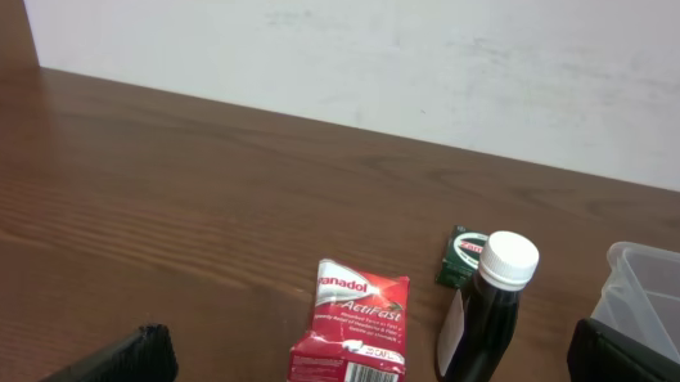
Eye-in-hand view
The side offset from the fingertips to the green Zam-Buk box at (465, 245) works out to 92 millimetres to the right.
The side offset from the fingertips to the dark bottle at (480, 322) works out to 68 millimetres to the right.
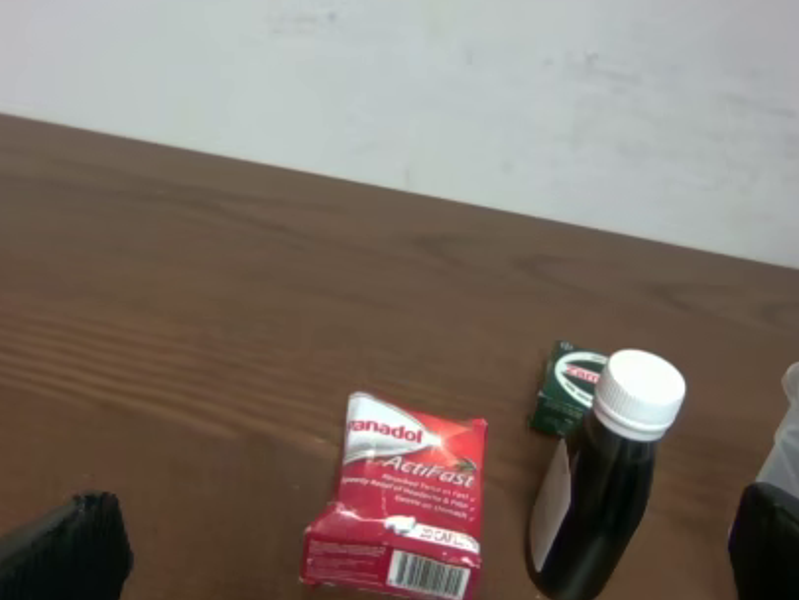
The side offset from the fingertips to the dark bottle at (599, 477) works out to 69 millimetres to the right.
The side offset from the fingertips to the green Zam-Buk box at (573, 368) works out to 92 millimetres to the right.
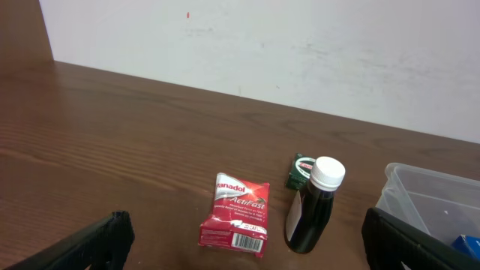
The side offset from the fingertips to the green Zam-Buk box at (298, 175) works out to 82 millimetres to the right.
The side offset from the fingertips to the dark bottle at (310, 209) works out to 68 millimetres to the right.
